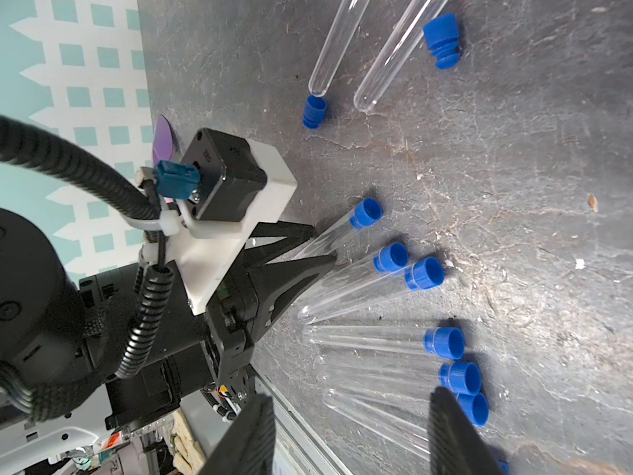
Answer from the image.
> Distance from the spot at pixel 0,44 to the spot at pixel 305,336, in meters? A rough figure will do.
approximately 0.60 meters
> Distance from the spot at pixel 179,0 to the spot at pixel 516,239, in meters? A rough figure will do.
approximately 0.45 meters
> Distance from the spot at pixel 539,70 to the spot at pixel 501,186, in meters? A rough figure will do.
approximately 0.05 meters
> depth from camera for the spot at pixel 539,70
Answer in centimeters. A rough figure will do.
approximately 14 centimeters
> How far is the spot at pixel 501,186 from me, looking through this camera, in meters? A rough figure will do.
approximately 0.16 meters
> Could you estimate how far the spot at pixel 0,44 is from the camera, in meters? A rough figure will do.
approximately 0.55 meters
